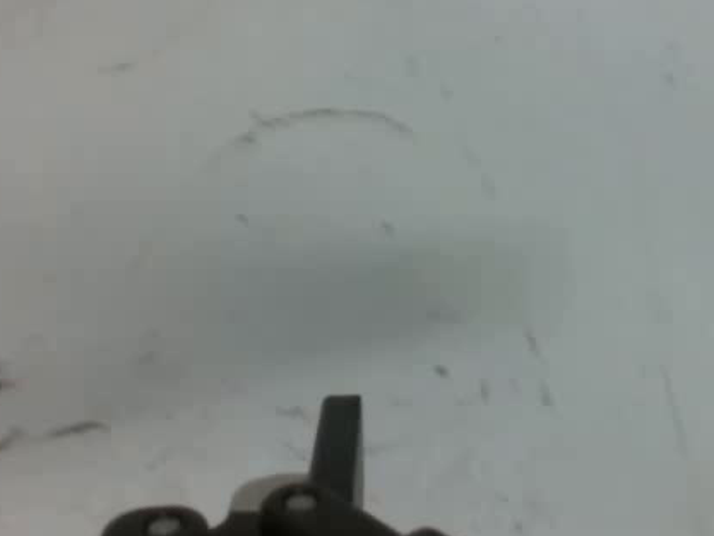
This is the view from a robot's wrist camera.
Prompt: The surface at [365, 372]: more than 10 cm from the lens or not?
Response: yes

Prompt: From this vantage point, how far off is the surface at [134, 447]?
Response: 32.3 cm

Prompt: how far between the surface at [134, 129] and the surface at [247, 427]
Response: 10.2 cm

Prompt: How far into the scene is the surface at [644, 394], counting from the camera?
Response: 32.1 cm

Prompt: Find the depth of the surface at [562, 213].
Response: 32.7 cm

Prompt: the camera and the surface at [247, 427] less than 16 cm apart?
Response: no

